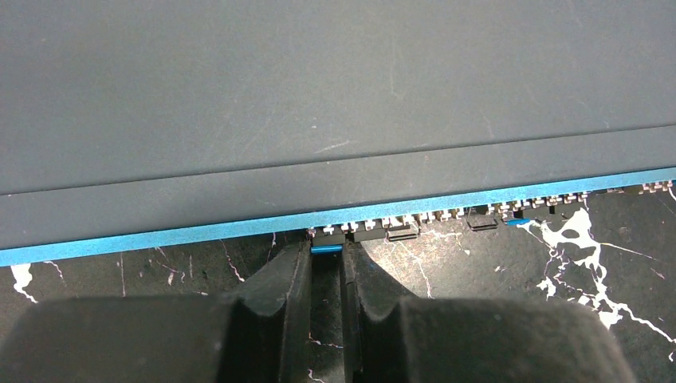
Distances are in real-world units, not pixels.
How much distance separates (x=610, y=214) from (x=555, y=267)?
1.63 inches

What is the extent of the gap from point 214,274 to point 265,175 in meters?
0.062

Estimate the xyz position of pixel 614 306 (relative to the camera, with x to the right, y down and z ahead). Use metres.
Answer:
(0.145, 0.057, 0.174)

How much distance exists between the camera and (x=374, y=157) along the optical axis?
112mm

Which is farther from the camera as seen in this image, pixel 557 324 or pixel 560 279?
pixel 560 279

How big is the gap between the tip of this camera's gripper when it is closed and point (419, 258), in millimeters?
46

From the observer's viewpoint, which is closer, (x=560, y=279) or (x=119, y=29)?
(x=119, y=29)

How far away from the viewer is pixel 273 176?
0.108 m

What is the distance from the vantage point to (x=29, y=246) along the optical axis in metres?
0.098

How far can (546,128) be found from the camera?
0.121m

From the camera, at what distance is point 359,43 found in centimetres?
11.3

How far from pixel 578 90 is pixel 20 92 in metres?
0.183

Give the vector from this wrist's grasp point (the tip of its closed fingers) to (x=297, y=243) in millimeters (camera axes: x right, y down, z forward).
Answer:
(-10, -1, -28)

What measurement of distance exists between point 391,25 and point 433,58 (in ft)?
0.059

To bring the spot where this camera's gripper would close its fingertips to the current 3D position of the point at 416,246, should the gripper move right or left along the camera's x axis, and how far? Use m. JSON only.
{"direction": "right", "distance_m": 0.041}

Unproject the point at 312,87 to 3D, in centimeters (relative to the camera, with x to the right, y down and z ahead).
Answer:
(-0.6, -3.5, 11.1)

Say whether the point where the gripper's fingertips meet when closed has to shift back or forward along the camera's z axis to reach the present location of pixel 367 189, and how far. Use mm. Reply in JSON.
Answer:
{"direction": "back", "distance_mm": 38}

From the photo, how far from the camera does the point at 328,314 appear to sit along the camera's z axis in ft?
0.502

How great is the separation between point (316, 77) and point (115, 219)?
0.075 m

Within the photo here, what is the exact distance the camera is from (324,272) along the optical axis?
0.502 ft

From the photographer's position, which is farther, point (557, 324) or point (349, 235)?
point (349, 235)

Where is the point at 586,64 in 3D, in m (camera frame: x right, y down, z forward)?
(0.093, -0.047, 0.124)

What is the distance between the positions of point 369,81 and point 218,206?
63mm

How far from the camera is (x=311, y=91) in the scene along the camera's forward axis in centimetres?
11.1

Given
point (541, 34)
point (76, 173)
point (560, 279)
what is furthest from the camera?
point (560, 279)

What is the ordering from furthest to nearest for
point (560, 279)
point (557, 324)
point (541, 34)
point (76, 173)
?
point (560, 279) → point (541, 34) → point (76, 173) → point (557, 324)

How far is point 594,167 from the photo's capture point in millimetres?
123
